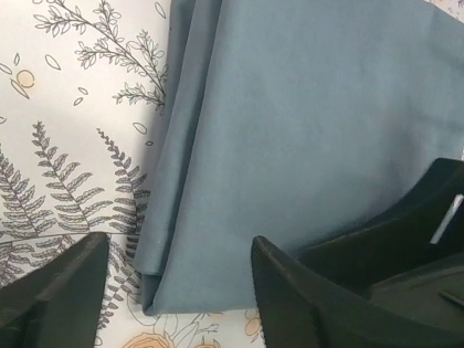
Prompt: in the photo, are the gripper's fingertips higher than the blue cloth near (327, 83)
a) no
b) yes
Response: a)

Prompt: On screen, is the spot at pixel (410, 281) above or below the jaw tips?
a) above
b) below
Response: b)

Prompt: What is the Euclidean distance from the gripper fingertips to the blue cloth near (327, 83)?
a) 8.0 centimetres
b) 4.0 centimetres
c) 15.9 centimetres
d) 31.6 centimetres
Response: c)

